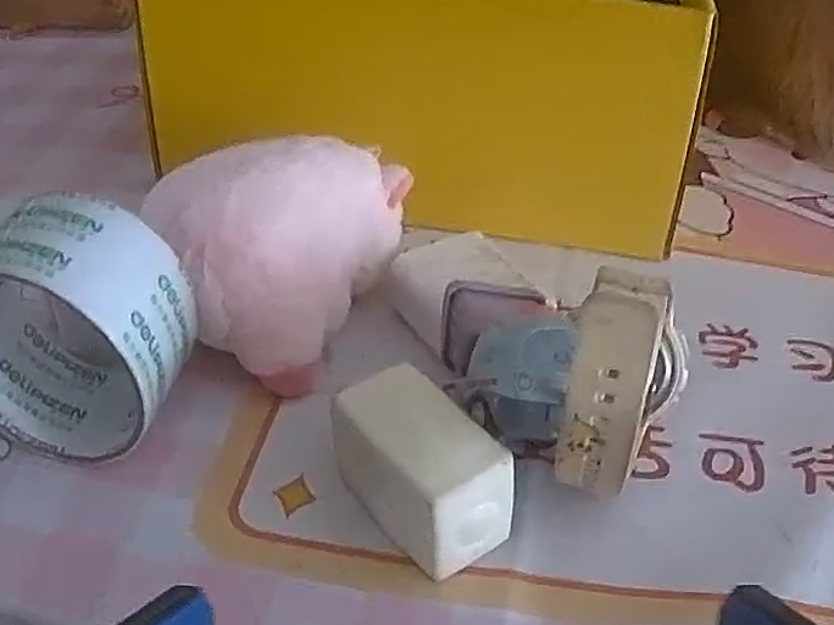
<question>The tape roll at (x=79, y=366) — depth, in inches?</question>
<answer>12.5 inches.</answer>
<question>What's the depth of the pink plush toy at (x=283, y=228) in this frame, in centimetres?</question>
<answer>28.8 centimetres.</answer>
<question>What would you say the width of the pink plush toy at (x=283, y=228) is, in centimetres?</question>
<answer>8.0 centimetres.</answer>
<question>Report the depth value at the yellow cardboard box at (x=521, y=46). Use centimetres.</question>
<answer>33.1 centimetres.</answer>
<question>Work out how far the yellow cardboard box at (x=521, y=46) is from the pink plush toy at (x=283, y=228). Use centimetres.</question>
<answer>12.0 centimetres.</answer>
